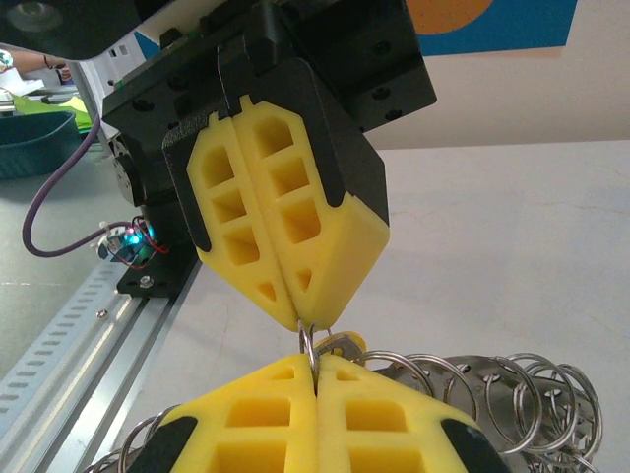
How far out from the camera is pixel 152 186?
382 millimetres

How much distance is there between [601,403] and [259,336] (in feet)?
0.861

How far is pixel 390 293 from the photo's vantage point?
37.3 centimetres

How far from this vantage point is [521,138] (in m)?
0.672

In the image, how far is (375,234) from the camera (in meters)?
0.108

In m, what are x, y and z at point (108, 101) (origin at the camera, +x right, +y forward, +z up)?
(-0.068, 0.127, 0.044)

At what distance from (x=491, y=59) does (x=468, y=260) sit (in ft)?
1.270

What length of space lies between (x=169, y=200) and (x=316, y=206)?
355 mm

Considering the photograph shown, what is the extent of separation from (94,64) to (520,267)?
1.461 ft

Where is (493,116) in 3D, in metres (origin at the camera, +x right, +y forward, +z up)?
(0.308, 0.656, 0.204)

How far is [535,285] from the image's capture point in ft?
1.194

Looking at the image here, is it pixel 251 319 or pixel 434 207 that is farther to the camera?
pixel 434 207

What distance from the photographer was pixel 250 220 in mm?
107

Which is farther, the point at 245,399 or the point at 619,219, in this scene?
the point at 619,219

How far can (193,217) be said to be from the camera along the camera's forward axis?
11.4cm

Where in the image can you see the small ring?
(307, 345)

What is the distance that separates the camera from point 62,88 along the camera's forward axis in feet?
3.290

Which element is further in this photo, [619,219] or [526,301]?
[619,219]
